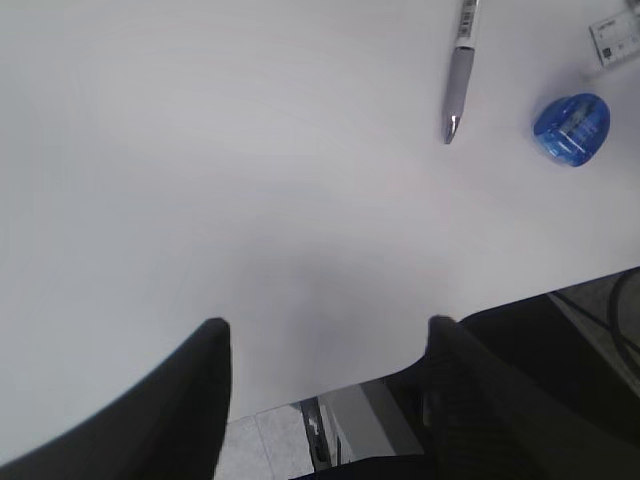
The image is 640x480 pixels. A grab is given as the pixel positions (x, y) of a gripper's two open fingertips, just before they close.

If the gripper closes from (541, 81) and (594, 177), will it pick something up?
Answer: Yes

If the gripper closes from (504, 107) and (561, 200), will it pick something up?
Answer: No

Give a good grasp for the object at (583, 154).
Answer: [[567, 183], [568, 77]]

